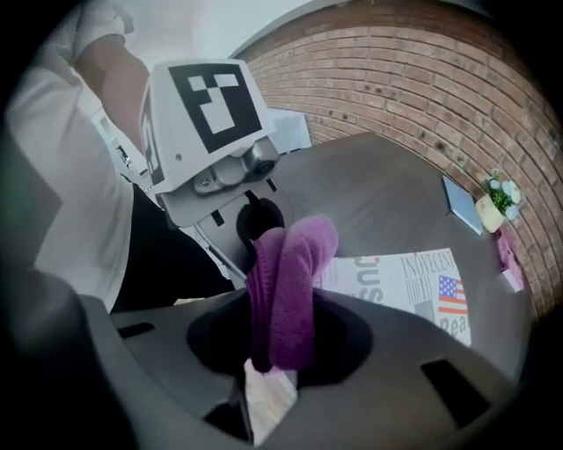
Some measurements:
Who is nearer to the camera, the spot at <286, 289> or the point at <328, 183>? spot at <286, 289>
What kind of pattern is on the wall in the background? The wall has a reddish-brown brick pattern.
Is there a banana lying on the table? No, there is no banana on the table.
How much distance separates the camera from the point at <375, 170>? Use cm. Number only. 32
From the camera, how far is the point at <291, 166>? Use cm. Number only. 35
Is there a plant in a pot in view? Yes, a small one.
